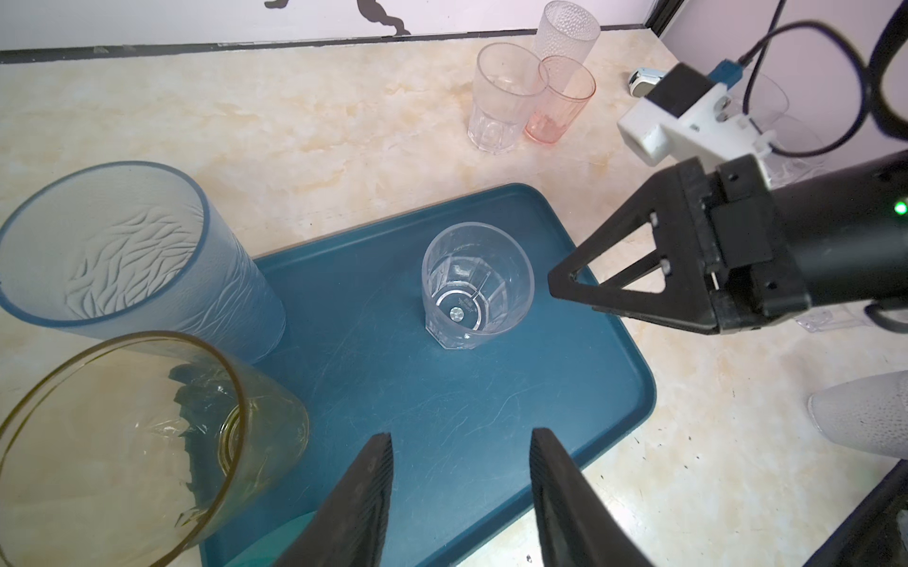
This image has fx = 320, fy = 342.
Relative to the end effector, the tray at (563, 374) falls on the right.
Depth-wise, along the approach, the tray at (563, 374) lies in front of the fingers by 16.9 cm.
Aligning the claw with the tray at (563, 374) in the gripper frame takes 10.3 cm right and 13.5 cm down.
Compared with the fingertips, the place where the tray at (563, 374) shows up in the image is higher.
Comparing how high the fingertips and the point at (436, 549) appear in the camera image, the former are higher.
